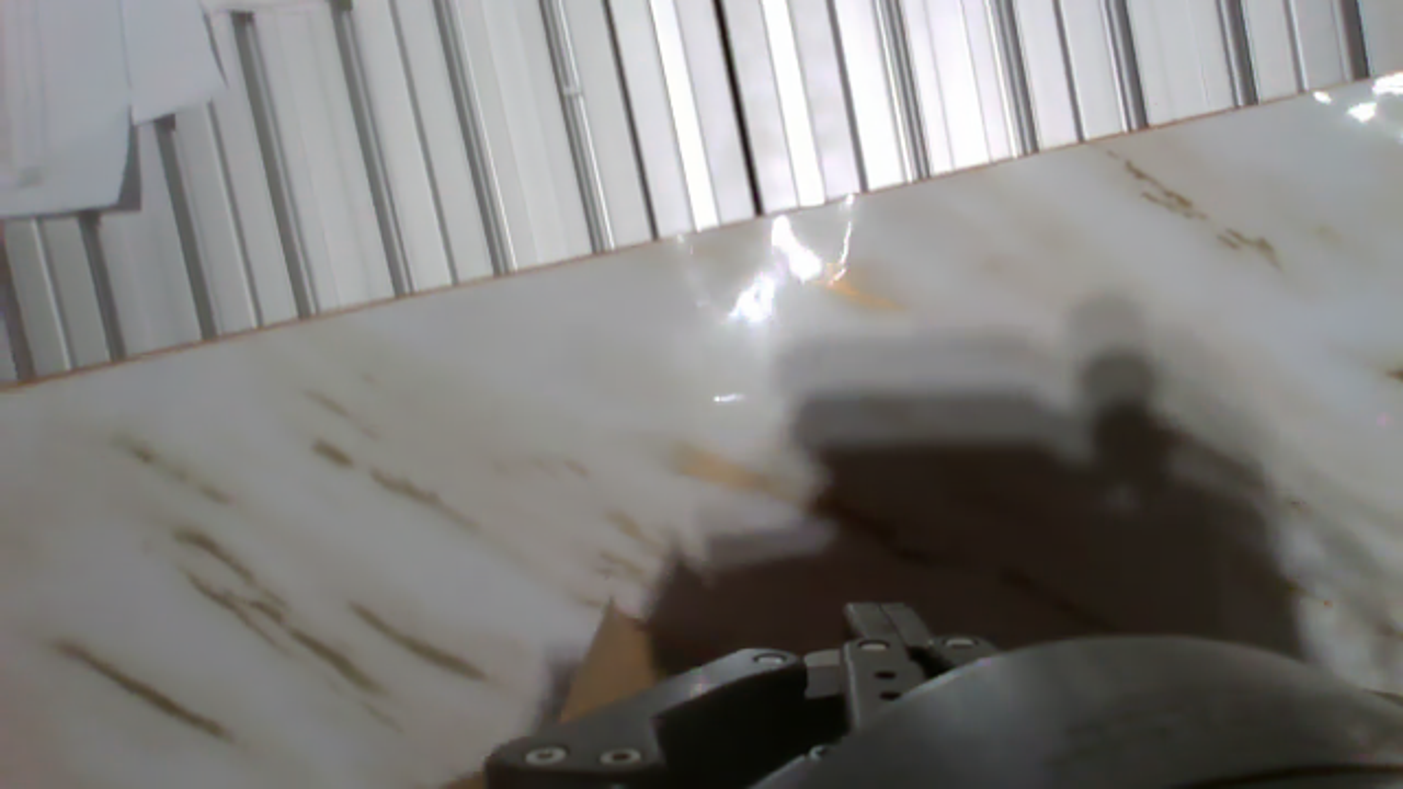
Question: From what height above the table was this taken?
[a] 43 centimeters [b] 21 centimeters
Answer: a

